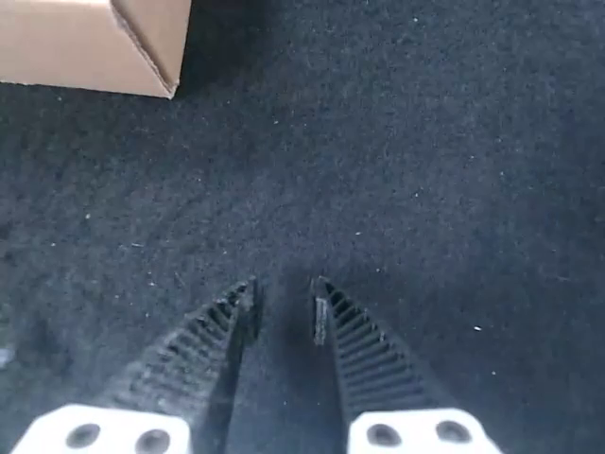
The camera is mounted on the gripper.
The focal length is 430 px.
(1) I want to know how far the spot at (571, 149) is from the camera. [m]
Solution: Approx. 0.140 m.
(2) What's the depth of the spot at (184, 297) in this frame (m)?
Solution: Approx. 0.141 m.
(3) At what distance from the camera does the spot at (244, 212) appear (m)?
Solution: Approx. 0.144 m.
